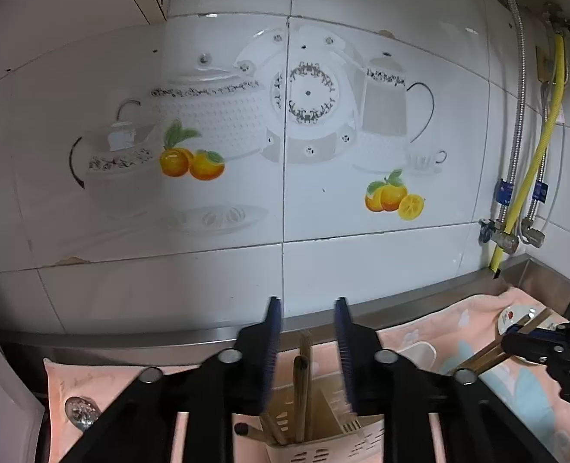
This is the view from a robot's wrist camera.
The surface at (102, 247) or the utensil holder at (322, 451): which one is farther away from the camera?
The surface at (102, 247), it's more distant.

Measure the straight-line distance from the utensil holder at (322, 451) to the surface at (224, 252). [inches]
I'd say 8.8 inches.

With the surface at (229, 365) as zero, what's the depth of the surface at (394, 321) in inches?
11.3 inches more distance.

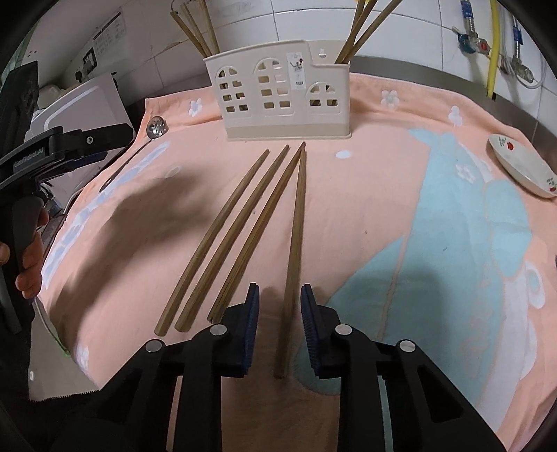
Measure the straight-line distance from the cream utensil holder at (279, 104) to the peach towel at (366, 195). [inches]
I'd say 6.6 inches.

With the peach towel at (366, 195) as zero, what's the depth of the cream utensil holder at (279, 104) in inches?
2.3 inches more distance.

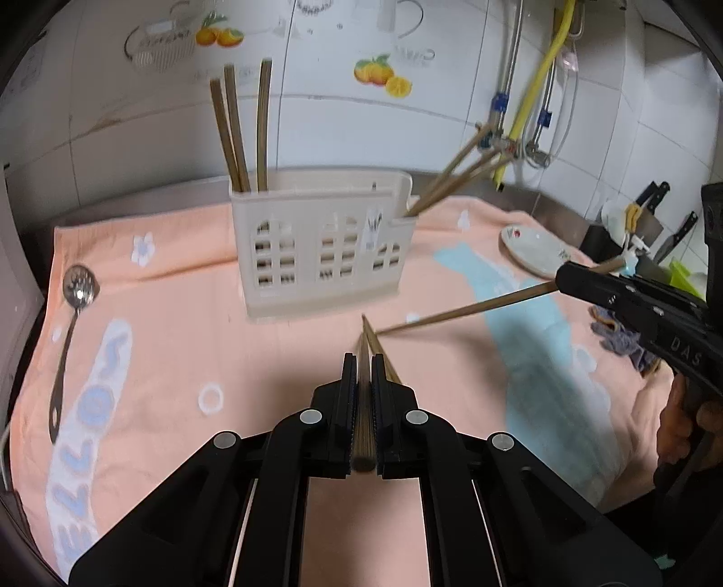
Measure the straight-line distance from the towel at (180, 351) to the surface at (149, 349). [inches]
I'd say 1.6 inches.

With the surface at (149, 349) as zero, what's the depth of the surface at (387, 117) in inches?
5.8 inches more distance.

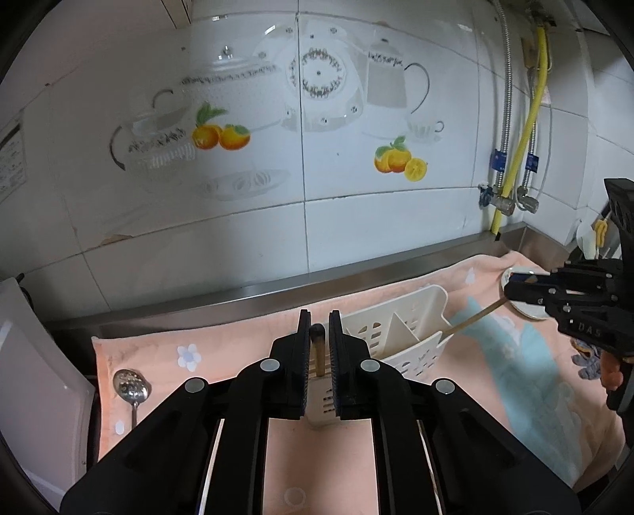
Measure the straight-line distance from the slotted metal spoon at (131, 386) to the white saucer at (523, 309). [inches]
I'd say 28.8 inches.

